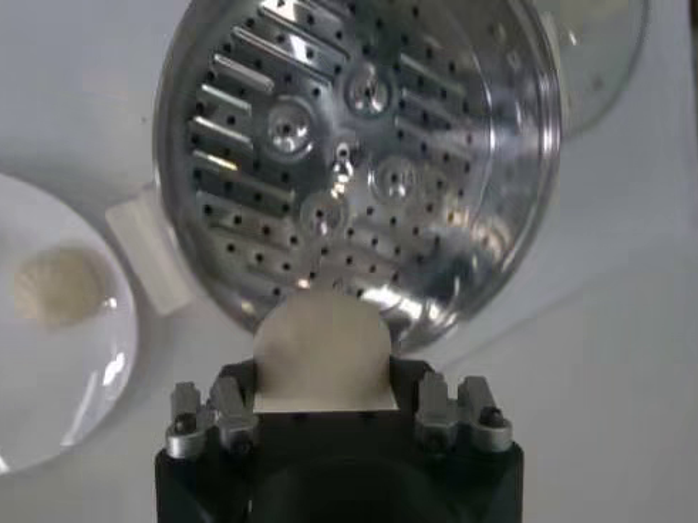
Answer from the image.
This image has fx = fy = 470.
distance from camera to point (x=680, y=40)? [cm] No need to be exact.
66 centimeters
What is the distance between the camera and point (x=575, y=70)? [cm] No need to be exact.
61 centimeters
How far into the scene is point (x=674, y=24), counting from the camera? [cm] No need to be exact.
65 centimeters
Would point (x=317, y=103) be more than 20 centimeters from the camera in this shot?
yes
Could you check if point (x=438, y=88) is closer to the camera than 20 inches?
yes
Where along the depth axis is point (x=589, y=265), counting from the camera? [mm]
719 millimeters
